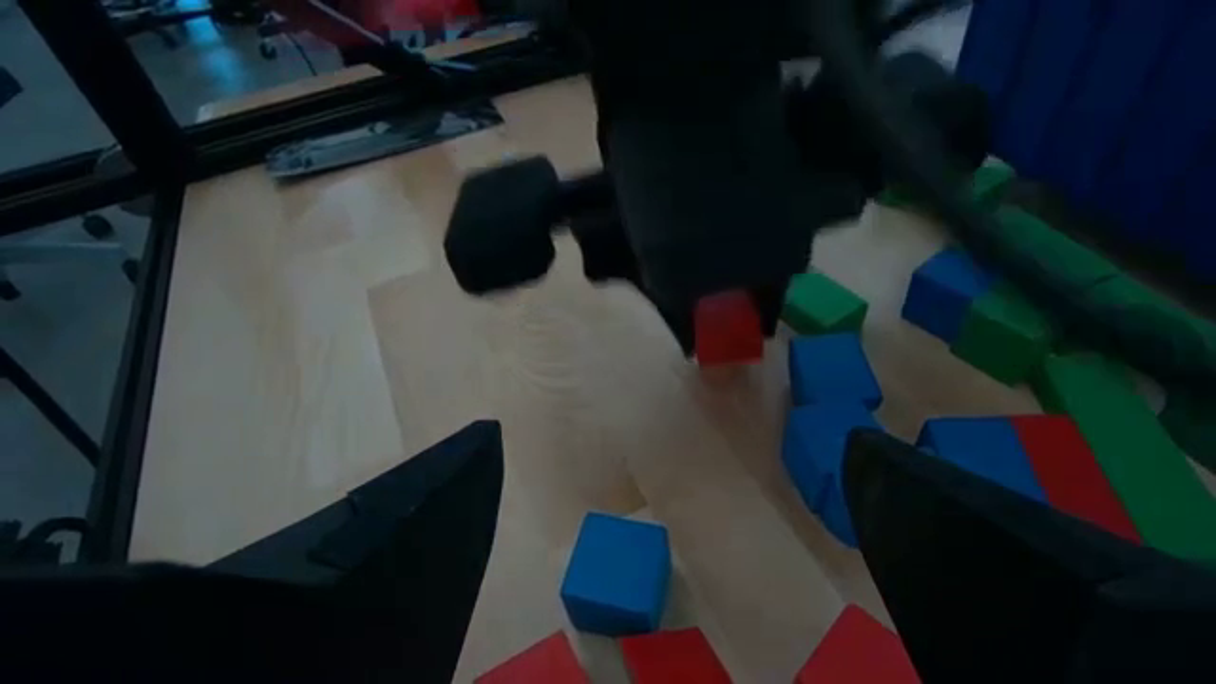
<question>If the blue block at (618, 570) were picked up and set down at the red square block at (859, 654), which way would it have moved across the image: left or right?</question>
<answer>right</answer>
<question>Quick check: is the blue block at (618, 570) more than 1 centimeter wide? Answer yes or no.</question>
<answer>yes</answer>
